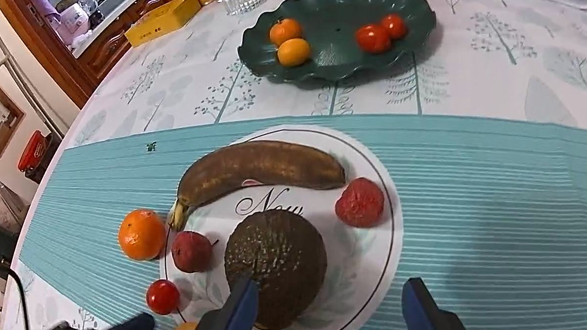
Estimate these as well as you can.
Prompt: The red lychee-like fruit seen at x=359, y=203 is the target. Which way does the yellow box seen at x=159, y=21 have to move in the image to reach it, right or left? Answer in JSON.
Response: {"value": "right"}

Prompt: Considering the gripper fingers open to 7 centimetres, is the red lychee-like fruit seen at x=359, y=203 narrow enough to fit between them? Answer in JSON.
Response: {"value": true}

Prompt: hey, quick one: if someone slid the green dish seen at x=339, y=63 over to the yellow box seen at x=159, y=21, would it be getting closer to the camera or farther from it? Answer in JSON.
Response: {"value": "farther"}

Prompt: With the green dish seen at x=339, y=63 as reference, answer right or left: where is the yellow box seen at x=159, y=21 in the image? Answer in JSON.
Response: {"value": "left"}

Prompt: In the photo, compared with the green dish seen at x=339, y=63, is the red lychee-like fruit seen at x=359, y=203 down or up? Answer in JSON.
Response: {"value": "down"}

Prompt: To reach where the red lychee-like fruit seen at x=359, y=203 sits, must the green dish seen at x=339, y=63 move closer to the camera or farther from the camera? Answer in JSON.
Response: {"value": "closer"}

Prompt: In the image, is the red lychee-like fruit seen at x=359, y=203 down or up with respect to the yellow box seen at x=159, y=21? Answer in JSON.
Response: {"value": "down"}

